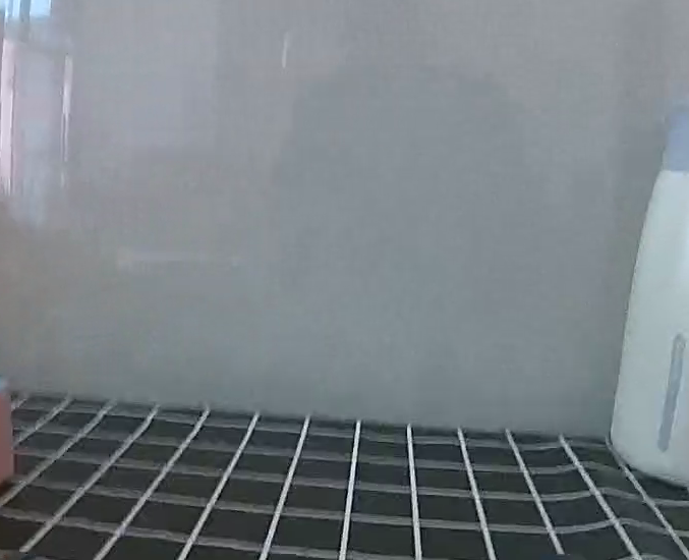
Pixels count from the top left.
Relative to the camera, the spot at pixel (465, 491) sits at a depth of 445 mm.
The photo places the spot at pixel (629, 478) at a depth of 469 mm.
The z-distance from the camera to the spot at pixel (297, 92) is 571 mm.
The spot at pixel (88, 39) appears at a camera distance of 577 mm.
